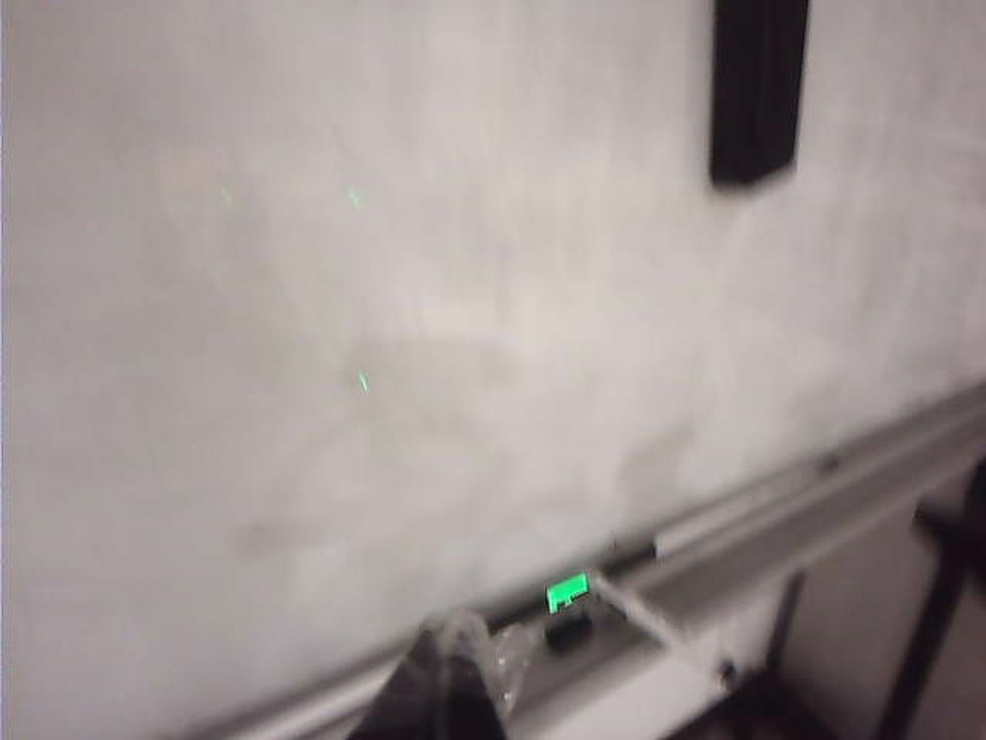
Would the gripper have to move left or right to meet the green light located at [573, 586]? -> Right
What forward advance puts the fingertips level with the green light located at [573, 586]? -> 31.5 cm
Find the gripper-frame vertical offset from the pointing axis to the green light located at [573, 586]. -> Down: 31.4 cm
